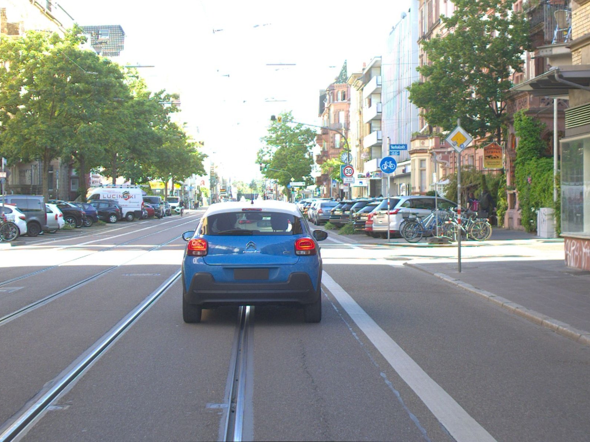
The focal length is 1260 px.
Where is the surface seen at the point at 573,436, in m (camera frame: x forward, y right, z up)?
(8.41, 1.85, -1.42)

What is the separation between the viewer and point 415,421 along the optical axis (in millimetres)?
8812

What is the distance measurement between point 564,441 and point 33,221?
141ft

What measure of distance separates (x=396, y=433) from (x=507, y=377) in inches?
117

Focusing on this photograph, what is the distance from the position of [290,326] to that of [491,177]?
4847 cm

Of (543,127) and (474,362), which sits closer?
(474,362)

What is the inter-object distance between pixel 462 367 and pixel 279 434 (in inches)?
149

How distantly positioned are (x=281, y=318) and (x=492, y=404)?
6.49 metres

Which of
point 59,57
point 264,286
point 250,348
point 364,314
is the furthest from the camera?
point 59,57

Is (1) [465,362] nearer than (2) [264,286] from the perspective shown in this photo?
Yes

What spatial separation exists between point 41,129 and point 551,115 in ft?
79.2

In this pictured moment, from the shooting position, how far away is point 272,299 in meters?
14.5

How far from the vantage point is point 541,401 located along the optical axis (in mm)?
9759

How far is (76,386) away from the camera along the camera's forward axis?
1049 cm

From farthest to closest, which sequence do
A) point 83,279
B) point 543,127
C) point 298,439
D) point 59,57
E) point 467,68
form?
point 59,57 > point 467,68 > point 543,127 > point 83,279 > point 298,439

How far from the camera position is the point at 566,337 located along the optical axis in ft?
47.9

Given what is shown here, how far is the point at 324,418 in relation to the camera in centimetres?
888

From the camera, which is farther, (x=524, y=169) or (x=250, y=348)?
(x=524, y=169)

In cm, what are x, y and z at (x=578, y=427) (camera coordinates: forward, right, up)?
(867, 194, -141)

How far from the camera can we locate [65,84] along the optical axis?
5972cm

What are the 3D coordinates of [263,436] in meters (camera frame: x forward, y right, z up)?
(8.15, -0.20, -1.38)

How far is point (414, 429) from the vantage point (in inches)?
333

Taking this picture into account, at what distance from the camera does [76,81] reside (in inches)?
2369
